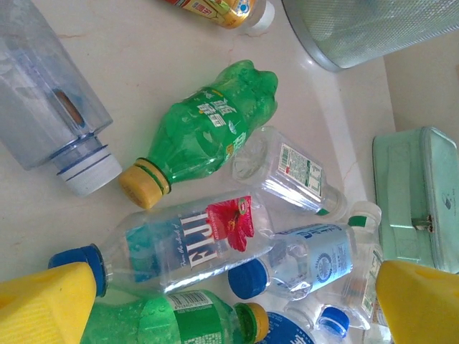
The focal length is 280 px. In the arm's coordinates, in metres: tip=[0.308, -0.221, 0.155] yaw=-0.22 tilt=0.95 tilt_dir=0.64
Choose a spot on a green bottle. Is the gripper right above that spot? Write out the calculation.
Green bottle: pixel (215, 129)
Spot straight below the gripper: (124, 259)
Offset right in the image: about 0.053 m
Offset up in the image: about 0.087 m
Image right, in the arm's axes = (cos(yaw), sin(yaw)) = (cos(-0.22), sin(-0.22)) = (0.976, -0.218)
Image up, in the arm's axes = (-sin(yaw), cos(yaw)) = (0.218, 0.976)
Move = offset right * image right + offset up * image up = 0.053 * (0.976, -0.218) + 0.087 * (0.218, 0.976) = (0.071, 0.073) m
Target = tip + move = (0.308, -0.221) + (0.071, 0.073) = (0.379, -0.148) m
Distance to move = sqrt(0.071^2 + 0.073^2) = 0.102 m
Lined up (within 0.02 m)? 0.102 >= 0.02, so no
